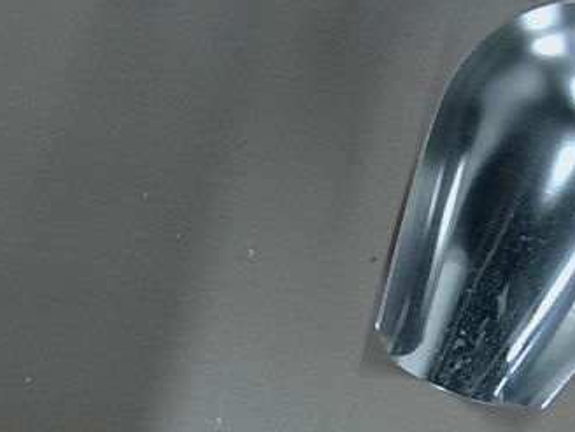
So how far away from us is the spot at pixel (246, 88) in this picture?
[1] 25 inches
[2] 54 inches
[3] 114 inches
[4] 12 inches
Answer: 4
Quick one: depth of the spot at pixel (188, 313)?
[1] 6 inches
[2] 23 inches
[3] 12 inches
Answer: 3
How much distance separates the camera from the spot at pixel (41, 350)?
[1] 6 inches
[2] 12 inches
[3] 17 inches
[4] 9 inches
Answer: 2
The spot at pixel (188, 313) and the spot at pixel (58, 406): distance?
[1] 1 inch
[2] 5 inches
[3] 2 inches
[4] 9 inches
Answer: 3
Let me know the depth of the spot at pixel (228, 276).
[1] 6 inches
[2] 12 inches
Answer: 2
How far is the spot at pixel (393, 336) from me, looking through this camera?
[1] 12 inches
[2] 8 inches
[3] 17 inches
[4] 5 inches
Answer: 1
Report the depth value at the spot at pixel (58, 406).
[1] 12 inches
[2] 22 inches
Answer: 1
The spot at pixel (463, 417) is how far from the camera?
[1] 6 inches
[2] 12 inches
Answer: 2
